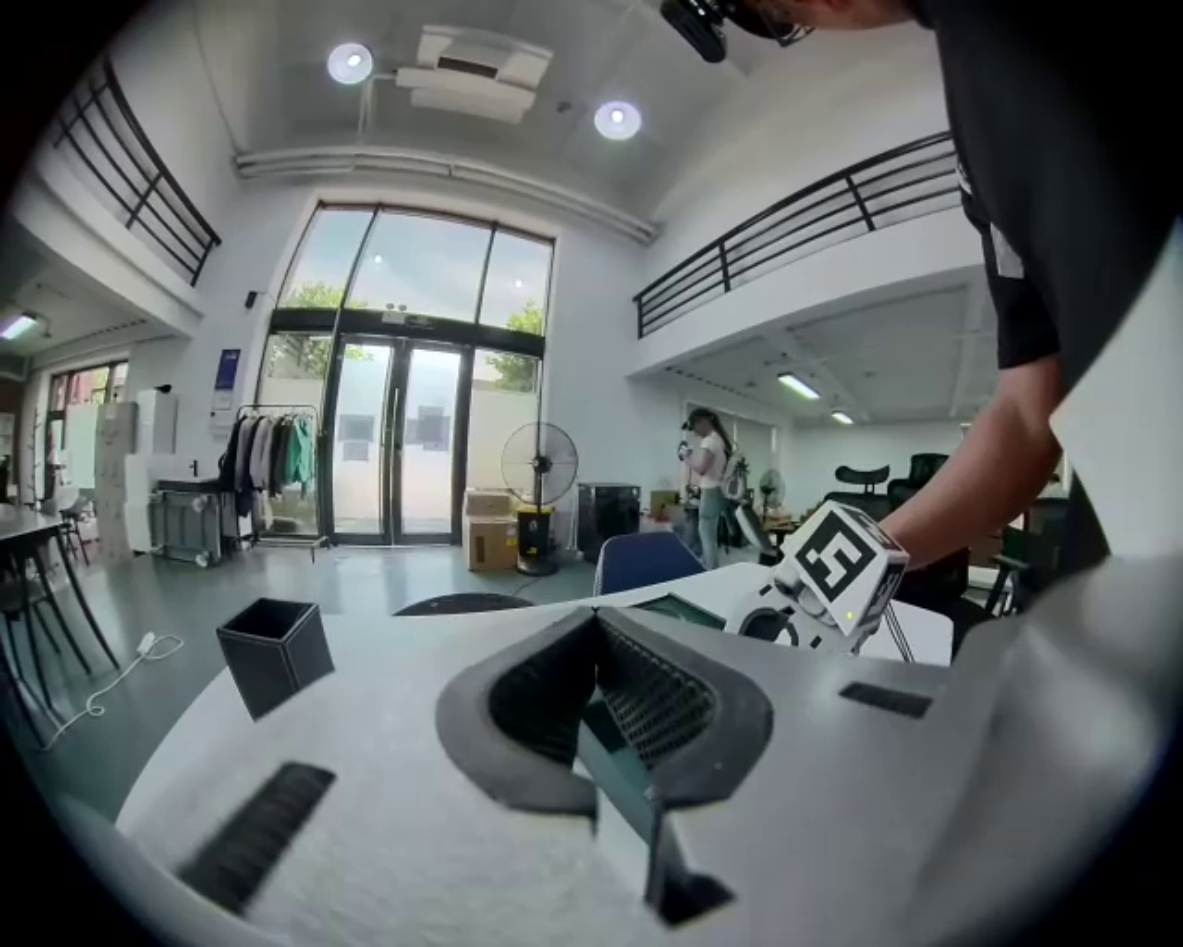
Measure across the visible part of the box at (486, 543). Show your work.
Physical size ≈ 53.6 cm
Endpoints: (463, 543), (516, 543)
Apparent size = 516 - 463 = 53 px
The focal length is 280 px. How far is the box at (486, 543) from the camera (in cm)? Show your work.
Distance = focal length * physical size / apparent size = 280 * 53.6 / 53 = 283.2 cm
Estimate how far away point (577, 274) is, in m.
3.610
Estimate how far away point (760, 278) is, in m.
2.134
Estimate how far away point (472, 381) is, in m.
3.308
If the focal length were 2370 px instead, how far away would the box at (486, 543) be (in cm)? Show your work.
Distance = focal length * physical size / apparent size = 2370 * 53.6 / 53 = 2396.8 cm
